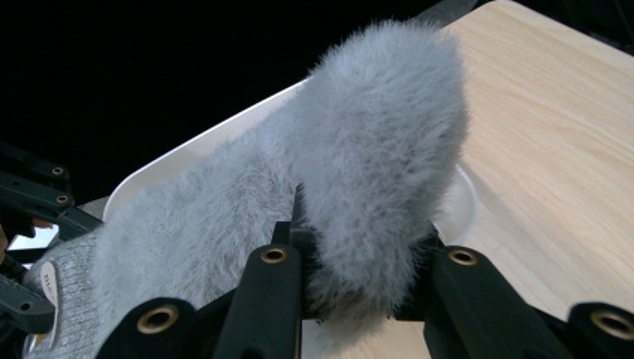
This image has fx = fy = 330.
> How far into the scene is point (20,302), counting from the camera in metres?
0.147 metres.
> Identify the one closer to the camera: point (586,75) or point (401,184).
Point (401,184).
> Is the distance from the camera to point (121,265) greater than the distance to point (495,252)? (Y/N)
N.
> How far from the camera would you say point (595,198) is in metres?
0.273 metres.
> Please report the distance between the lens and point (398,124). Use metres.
0.074 metres.
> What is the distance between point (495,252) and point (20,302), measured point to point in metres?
0.311 metres.
